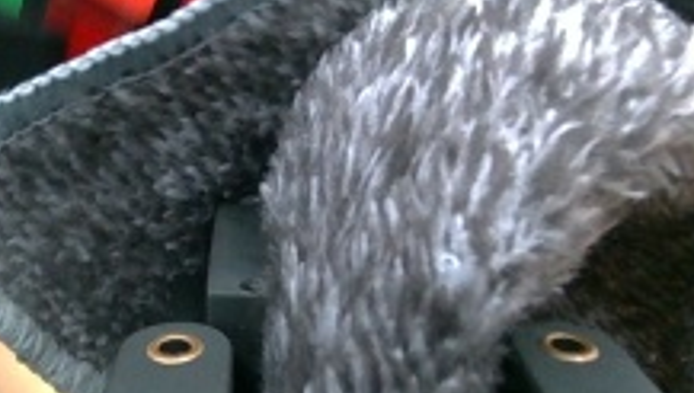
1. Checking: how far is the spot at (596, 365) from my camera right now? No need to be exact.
7 centimeters
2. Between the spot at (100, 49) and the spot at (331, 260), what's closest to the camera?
the spot at (331, 260)
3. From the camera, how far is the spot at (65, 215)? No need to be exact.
9 centimeters
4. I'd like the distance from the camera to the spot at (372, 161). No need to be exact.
7 centimeters
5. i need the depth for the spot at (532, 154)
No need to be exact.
7 centimeters
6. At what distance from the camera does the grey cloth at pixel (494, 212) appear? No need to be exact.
7 centimeters
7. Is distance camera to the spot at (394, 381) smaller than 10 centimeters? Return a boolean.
true
